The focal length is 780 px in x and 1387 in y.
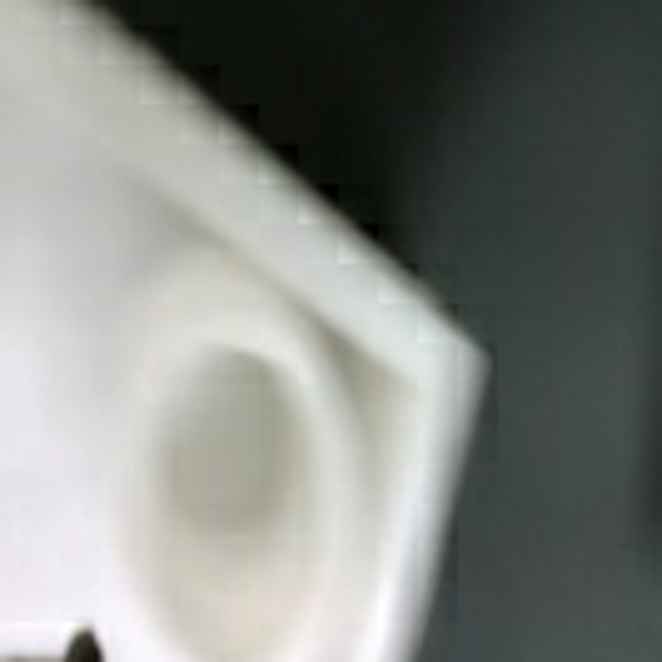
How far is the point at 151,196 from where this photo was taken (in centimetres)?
13.3

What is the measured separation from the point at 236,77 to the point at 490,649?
7.7 centimetres

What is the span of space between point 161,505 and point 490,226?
0.209ft

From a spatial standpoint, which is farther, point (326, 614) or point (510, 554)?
point (510, 554)

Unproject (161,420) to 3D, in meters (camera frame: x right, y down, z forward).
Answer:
(-0.029, 0.009, 0.139)

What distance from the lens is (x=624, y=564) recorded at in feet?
0.489

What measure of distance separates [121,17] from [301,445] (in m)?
0.049

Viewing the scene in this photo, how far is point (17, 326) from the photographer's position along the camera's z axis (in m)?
0.136

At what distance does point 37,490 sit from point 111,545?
0.014 m

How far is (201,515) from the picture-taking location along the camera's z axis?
0.462 feet

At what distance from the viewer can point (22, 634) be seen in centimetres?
14.6

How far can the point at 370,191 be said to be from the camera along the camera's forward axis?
5.35 inches

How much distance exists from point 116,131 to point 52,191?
0.039ft

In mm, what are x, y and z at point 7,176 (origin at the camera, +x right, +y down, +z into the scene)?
(-52, -14, 131)

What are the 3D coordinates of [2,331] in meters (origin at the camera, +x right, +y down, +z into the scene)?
(-0.055, 0.000, 0.136)

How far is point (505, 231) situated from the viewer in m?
0.138

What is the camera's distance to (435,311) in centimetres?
14.0

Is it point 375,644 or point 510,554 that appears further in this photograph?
point 510,554

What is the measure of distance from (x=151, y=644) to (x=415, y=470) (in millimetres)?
46

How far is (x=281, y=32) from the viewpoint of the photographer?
0.131 meters
